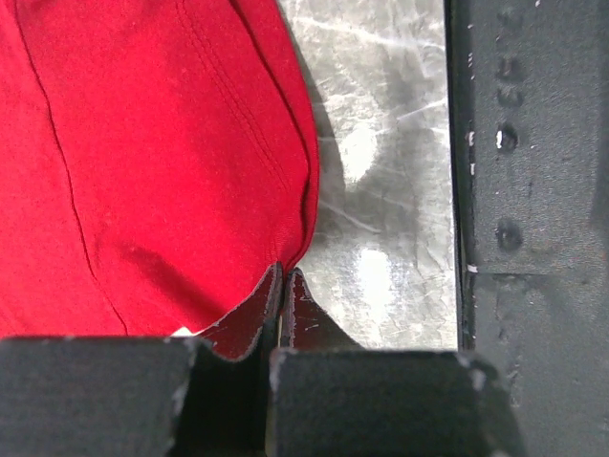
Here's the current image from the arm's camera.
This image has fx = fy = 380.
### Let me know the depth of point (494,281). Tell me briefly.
Somewhere near 5.9 inches.

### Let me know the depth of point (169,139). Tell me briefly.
Somewhere near 7.0 inches.

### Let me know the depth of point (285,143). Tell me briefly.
Somewhere near 6.3 inches.

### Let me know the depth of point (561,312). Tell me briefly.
Somewhere near 5.7 inches.

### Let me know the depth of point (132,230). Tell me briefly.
Somewhere near 8.1 inches.

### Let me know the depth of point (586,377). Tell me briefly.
Somewhere near 5.9 inches.

